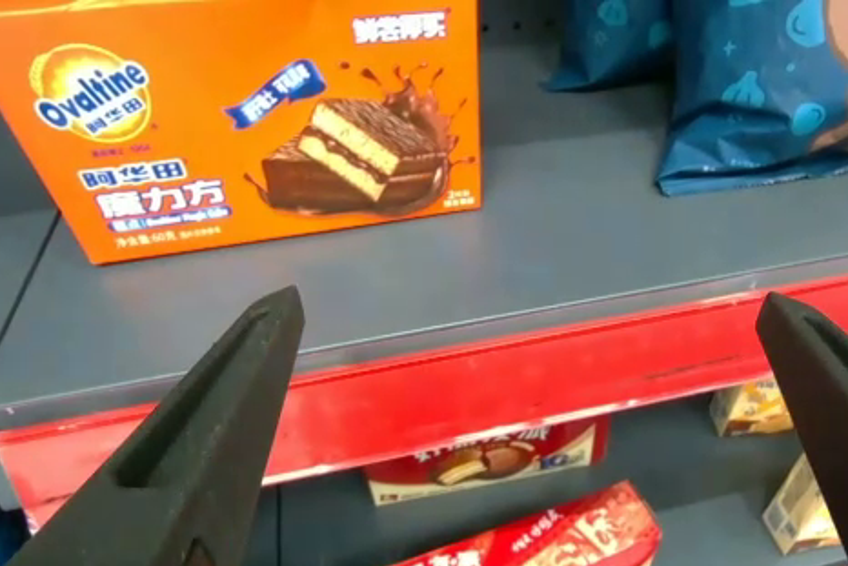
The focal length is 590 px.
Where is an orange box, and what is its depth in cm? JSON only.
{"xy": [226, 121], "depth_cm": 23.7}
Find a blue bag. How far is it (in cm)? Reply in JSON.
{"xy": [832, 88], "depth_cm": 27.7}
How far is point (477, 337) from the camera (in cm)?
23.7
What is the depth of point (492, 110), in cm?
38.0
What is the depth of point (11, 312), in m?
0.243
